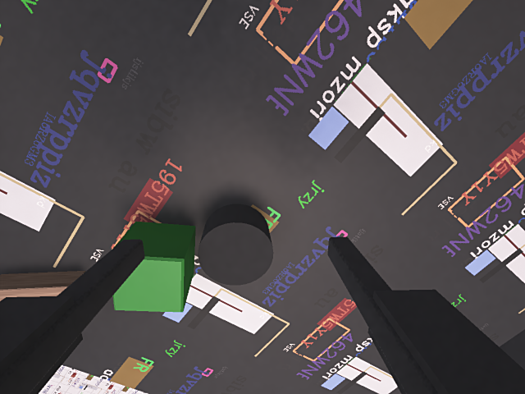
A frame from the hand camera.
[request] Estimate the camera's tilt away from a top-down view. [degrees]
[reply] 23
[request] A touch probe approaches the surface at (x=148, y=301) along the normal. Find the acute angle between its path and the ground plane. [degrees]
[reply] 90
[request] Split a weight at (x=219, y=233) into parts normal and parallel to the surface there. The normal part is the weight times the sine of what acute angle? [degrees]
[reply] 90
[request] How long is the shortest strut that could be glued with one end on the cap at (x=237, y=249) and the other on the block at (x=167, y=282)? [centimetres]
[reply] 0.6
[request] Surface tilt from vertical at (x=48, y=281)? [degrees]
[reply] 0
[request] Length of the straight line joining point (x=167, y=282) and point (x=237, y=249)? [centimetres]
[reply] 4.9
